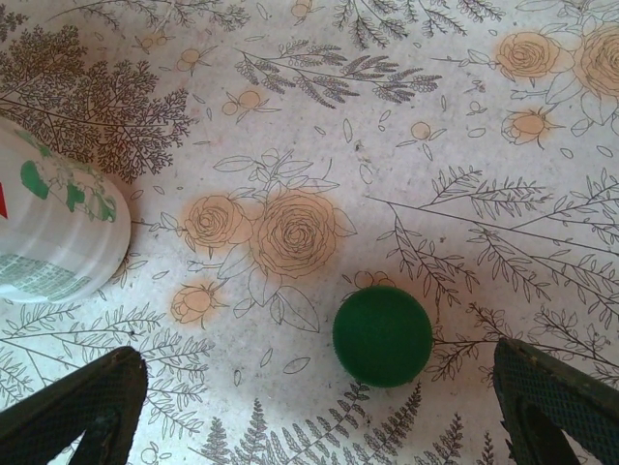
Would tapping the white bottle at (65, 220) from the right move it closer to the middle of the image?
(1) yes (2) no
(2) no
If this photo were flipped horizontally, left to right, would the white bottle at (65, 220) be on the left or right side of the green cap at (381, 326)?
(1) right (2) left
(1) right
